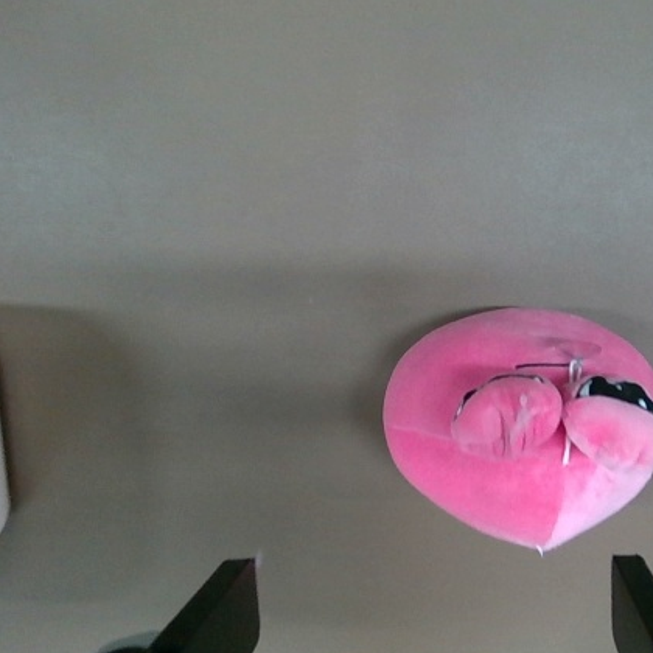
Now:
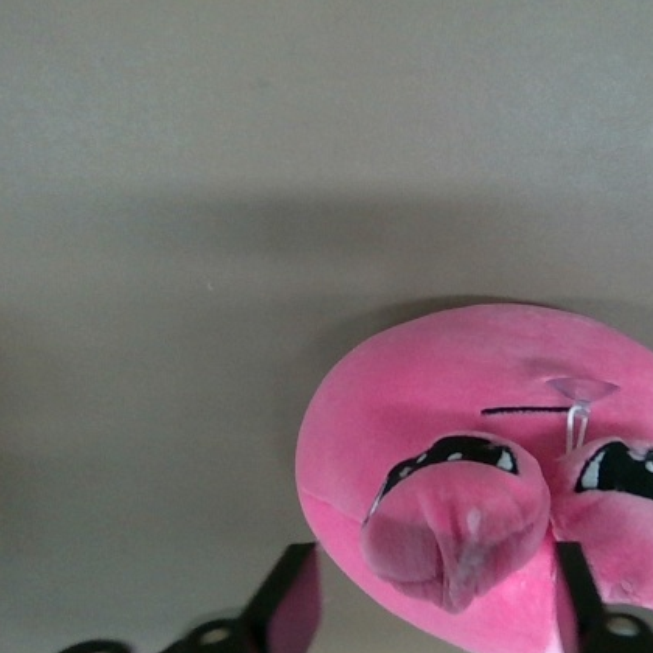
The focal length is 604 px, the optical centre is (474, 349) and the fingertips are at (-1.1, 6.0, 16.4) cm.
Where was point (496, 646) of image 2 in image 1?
[526, 517]
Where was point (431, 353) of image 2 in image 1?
[480, 334]
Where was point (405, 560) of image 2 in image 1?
[482, 431]
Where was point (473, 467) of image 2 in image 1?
[520, 379]
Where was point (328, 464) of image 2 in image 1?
[415, 404]
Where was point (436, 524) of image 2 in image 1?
[501, 405]
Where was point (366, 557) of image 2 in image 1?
[459, 433]
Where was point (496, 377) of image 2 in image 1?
[523, 346]
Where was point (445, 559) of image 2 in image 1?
[507, 423]
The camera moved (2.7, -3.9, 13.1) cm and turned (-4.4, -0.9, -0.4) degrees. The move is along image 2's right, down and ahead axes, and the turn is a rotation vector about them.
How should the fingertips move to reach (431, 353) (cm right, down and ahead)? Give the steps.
Same point in image 1: (480, 334)
Lens distortion: small
With the camera's turn undone = (480, 334) rotated by (4.4, 0.9, 0.4) degrees = (490, 287)
Disparity in y = 287 - 353 = -66 px
Pixels from centre = 287 - 349 = -62 px
Depth = (focal length × move down - pixels from centre × move ahead) / disparity = (604 × (-3.9) - (-62) × 13.1) / (-66) = (-2355.6 - (-812.2)) / (-66) = -1543.4 / (-66) = 23.4 cm
Right of the camera = (x - centre x) × depth / focal length = (431 - 474) × 23.4 / 604 = -1.7 cm
Down from the camera = (y - centre y) × depth / focal length = (353 - 349) × 23.4 / 604 = 0.2 cm
From the fingertips = (right, down, depth) - fingertips = (-1.7, 0.2, 23.4) - (-1.1, 6.0, 16.4) = (-0.6, -5.8, 7.0) cm
Would closing now pinch that exact spot? no
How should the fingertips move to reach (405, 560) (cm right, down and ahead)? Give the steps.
Same point in image 1: (482, 431)
Lens distortion: small
With the camera's turn undone = (482, 431) rotated by (4.4, 0.9, 0.4) degrees = (491, 384)
Disparity in y = 384 - 560 = -176 px
Pixels from centre = 384 - 349 = 35 px
Depth = (focal length × move down - pixels from centre × move ahead) / disparity = (604 × (-3.9) - 35 × 13.1) / (-176) = (-2355.6 - 458.5) / (-176) = -2814.1 / (-176) = 16.0 cm
Right of the camera = (x - centre x) × depth / focal length = (405 - 474) × 16.0 / 604 = -1.8 cm
Down from the camera = (y - centre y) × depth / focal length = (560 - 349) × 16.0 / 604 = 5.6 cm
From the fingertips = (right, down, depth) - fingertips = (-1.8, 5.6, 16.0) - (-1.1, 6.0, 16.4) = (-0.7, -0.4, -0.4) cm
Would closing now pinch that exact spot? yes
